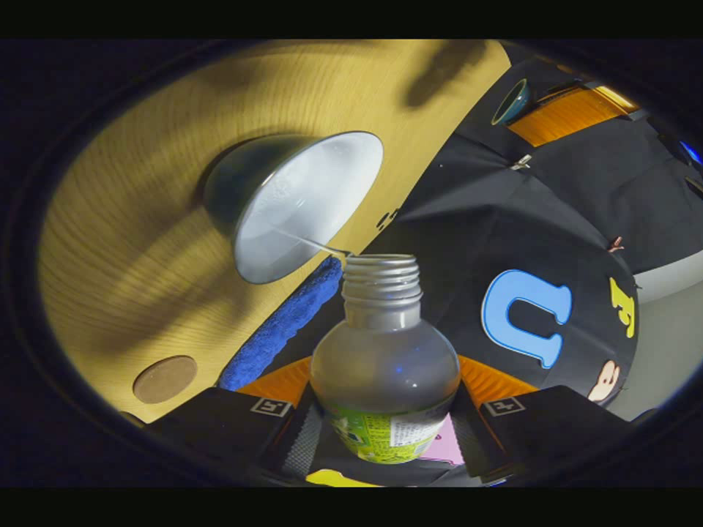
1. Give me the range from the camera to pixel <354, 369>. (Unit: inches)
3.3in
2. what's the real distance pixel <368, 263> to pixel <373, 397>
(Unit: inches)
2.3in
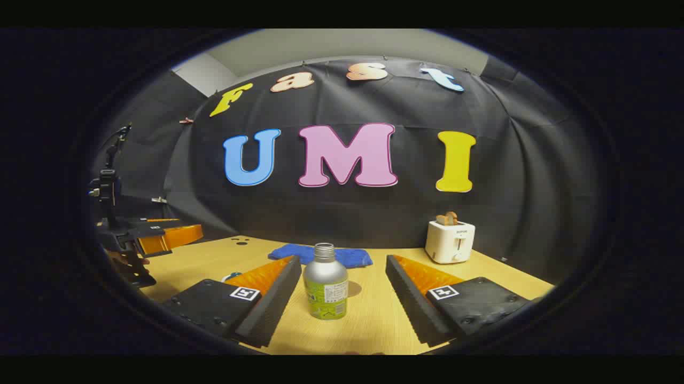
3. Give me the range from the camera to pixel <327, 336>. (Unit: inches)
8.1in
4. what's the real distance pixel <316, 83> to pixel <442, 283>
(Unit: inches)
39.0in
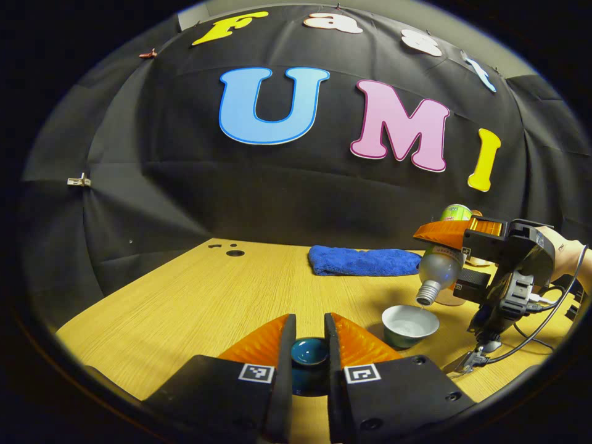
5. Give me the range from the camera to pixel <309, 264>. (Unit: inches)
19.8in
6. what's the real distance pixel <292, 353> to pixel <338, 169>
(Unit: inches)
21.2in
